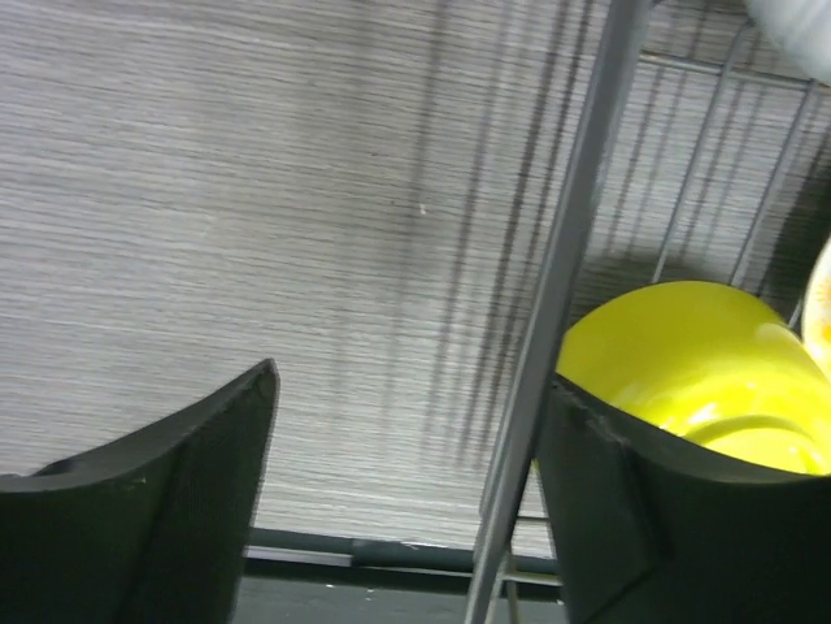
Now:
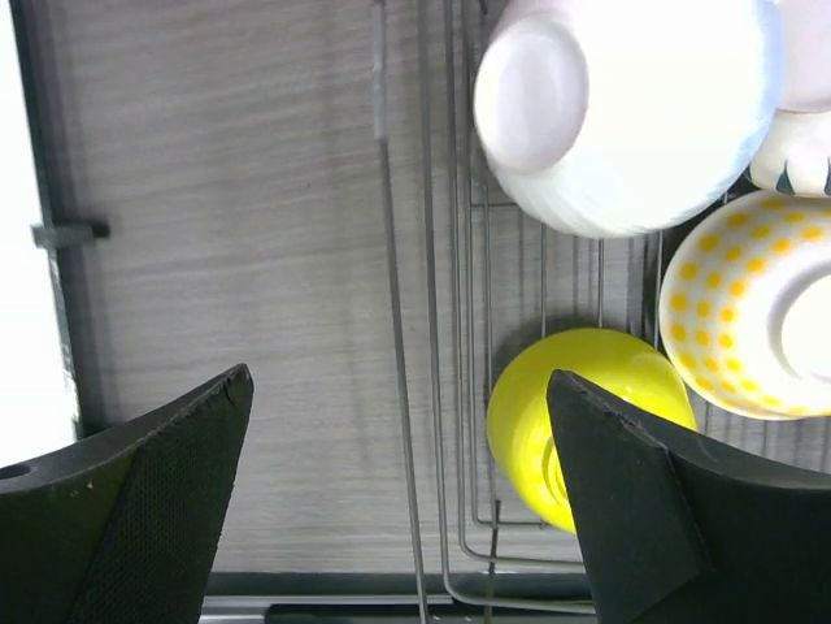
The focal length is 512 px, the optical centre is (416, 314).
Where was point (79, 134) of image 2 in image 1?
out of view
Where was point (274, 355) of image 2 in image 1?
[150, 195]
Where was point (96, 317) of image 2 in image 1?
out of view
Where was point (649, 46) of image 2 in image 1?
out of view
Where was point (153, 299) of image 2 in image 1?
out of view
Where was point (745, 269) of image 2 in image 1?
out of view
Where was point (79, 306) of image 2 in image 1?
out of view
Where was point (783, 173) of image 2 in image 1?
out of view
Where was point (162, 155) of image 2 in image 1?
out of view
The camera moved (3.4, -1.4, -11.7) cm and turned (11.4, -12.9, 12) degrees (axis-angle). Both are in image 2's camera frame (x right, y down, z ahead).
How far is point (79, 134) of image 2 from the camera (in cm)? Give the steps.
Same point in image 1: out of view, so can't triangulate
Depth by eye ≈ 32.1 cm
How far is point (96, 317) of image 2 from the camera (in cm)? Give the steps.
Same point in image 1: out of view, so can't triangulate
Depth by eye ≈ 34.7 cm
